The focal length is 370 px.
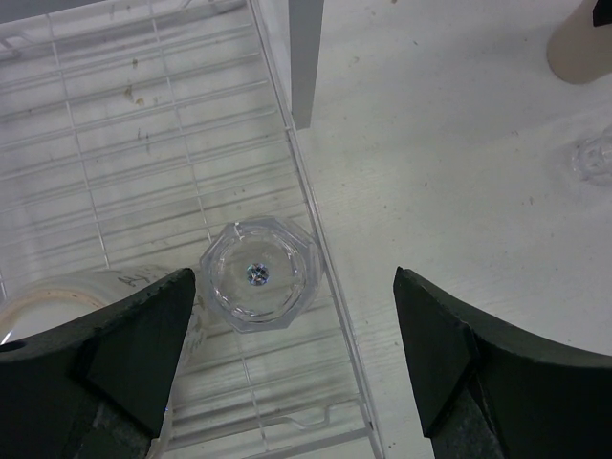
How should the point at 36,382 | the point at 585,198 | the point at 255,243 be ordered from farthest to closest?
the point at 585,198
the point at 255,243
the point at 36,382

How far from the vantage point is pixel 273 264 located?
21.4cm

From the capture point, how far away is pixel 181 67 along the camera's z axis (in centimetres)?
35.3

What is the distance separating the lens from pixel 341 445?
1.095 ft

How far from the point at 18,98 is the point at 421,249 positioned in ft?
1.328

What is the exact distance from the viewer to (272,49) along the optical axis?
1.167 feet

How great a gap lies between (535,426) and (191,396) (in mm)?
329

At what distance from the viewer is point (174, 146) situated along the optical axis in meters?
0.349

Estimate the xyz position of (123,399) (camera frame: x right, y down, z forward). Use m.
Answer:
(-0.046, 0.040, 0.090)

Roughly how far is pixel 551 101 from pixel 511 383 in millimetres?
380

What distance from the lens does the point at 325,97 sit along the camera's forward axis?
35.4 cm

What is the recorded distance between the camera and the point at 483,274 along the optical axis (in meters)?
0.346

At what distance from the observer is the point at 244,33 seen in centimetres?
35.6

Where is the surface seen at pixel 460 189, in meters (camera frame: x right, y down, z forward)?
(0.140, -0.040, 0.351)

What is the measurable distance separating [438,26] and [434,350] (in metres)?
0.358

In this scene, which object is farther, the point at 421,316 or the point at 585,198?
the point at 585,198

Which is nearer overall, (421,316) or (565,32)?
(421,316)

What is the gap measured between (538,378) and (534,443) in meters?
0.013

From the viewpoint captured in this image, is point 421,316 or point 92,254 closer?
point 421,316

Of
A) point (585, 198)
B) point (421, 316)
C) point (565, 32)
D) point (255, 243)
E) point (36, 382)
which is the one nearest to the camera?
point (36, 382)

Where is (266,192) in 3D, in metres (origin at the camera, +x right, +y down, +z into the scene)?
(-0.043, -0.037, 0.347)

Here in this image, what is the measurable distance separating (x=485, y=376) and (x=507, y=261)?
30.6 centimetres

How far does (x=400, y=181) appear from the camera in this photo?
350mm
